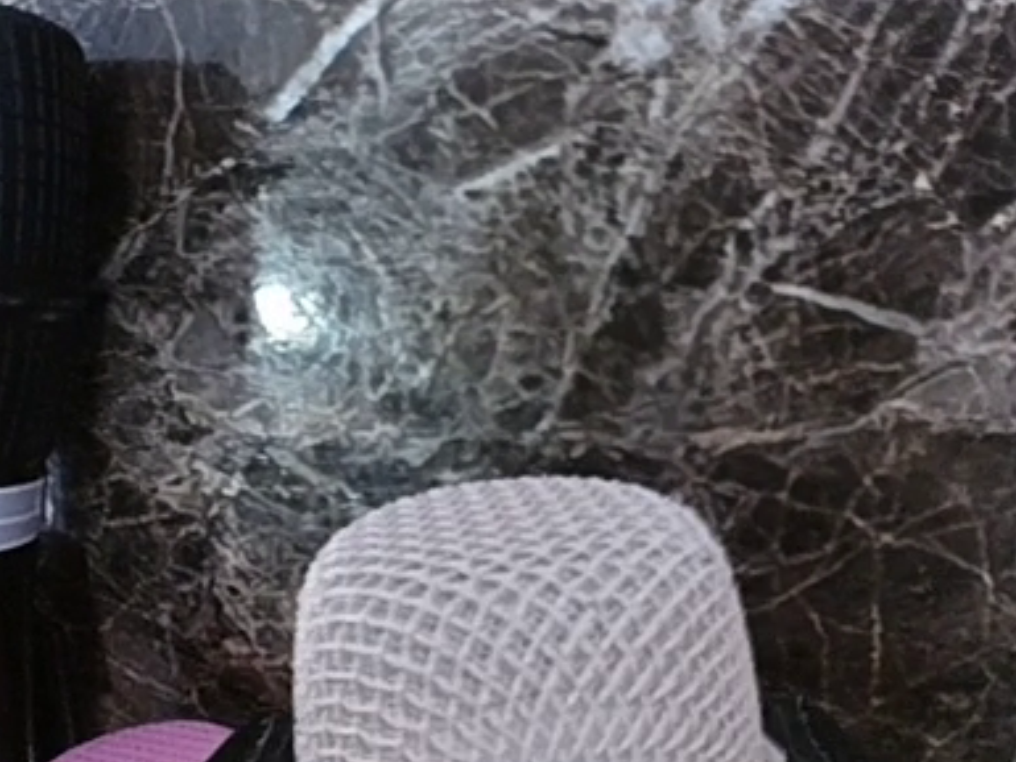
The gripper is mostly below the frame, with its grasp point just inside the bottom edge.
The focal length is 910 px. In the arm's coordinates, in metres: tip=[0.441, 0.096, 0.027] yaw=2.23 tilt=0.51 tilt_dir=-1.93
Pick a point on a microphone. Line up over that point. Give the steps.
Microphone: pixel (531, 744)
Going straight down, the gripper lands at: (536, 756)
Offset right in the image: about 0.008 m
Offset up in the image: about 0.017 m
Image right, in the arm's axes = (cos(yaw), sin(yaw)) = (cos(2.23), sin(2.23)) = (-0.612, 0.790)
Image up, in the arm's axes = (-sin(yaw), cos(yaw)) = (-0.790, -0.612)
Move = offset right * image right + offset up * image up = 0.008 * (-0.612, 0.790) + 0.017 * (-0.790, -0.612) = (-0.018, -0.004) m
Goal = tip + move = (0.441, 0.096) + (-0.018, -0.004) = (0.423, 0.092) m
Distance to move = sqrt((-0.018)^2 + (-0.004)^2) = 0.018 m
Lined up already (within 0.02 m)? 0.018 < 0.02, so yes
